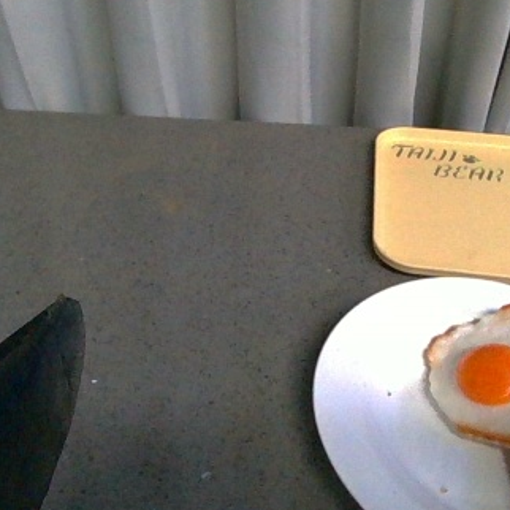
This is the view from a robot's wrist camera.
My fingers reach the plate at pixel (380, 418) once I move 5.2 cm right, 23.0 cm down and 17.2 cm forward.
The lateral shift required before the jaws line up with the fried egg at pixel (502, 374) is 12.0 cm right.
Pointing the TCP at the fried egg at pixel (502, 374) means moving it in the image down.
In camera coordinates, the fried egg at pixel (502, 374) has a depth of 35.8 cm.
